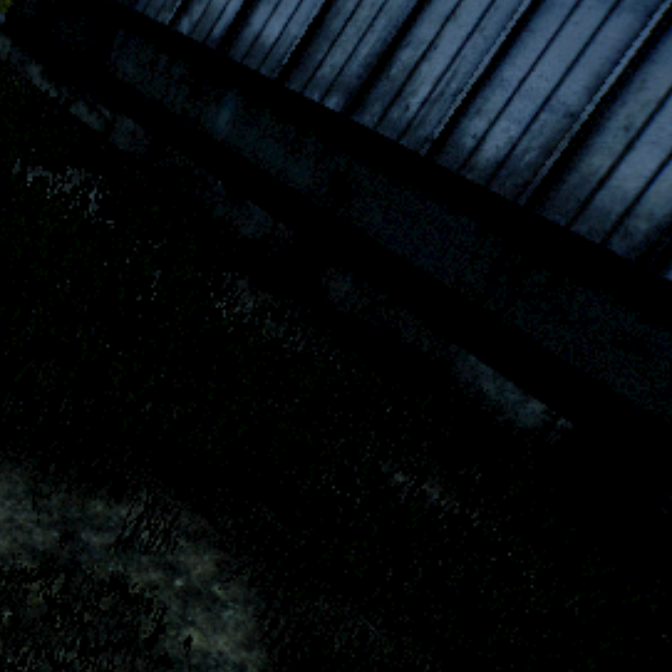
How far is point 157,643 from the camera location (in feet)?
11.9

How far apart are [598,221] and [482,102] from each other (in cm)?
209

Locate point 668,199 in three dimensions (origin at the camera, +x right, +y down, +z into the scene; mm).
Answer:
(3066, -1270, 8222)

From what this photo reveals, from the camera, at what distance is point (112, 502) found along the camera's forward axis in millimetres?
4438

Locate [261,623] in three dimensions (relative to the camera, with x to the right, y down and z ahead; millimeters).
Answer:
(-412, 1499, 4036)

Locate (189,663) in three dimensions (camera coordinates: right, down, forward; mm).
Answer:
(-709, 1550, 3611)

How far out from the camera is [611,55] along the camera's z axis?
893cm

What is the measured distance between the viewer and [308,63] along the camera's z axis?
11159mm

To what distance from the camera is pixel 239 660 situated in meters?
3.80

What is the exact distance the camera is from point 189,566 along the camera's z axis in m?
4.26

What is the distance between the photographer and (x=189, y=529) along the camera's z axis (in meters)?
4.57

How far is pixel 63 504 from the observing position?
419 cm

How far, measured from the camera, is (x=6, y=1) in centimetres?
2733
